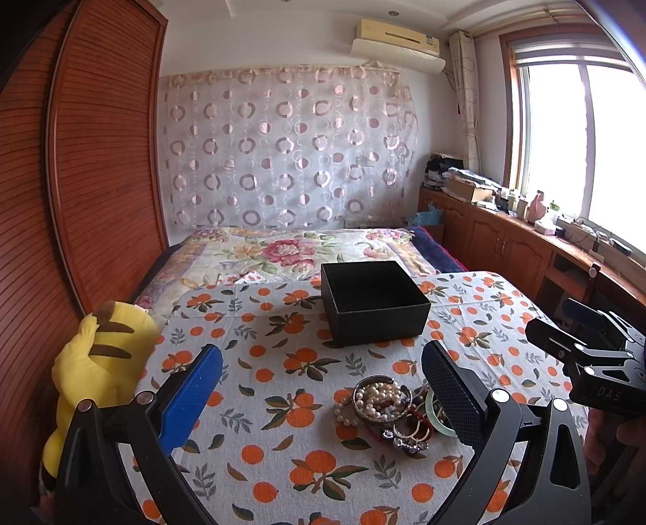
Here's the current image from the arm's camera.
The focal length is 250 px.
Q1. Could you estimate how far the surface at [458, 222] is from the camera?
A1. The surface at [458, 222] sits about 171.5cm away.

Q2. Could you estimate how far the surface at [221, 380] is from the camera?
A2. The surface at [221, 380] sits about 25.3cm away.

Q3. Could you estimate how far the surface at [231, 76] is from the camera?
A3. The surface at [231, 76] sits about 148.2cm away.

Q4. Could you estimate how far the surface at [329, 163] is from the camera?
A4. The surface at [329, 163] sits about 199.1cm away.

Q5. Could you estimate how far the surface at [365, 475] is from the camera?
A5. The surface at [365, 475] sits about 16.3cm away.

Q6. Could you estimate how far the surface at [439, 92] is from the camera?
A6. The surface at [439, 92] sits about 173.6cm away.

